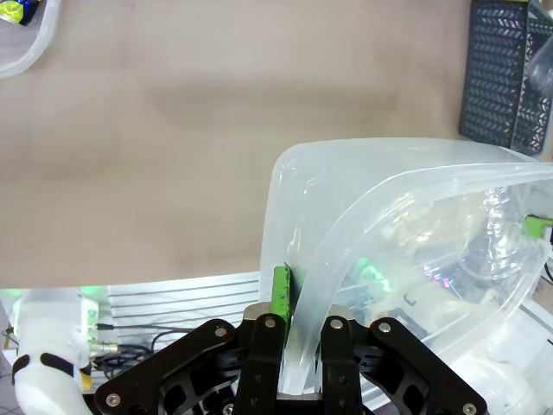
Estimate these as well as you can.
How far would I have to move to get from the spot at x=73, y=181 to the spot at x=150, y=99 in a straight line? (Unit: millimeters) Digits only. 127
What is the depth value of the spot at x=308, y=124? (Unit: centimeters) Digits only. 39.2
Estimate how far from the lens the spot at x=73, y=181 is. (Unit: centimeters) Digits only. 29.7
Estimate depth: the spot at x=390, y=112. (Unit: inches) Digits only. 17.3
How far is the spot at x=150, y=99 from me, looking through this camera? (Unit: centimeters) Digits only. 29.8
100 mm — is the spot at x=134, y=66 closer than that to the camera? no
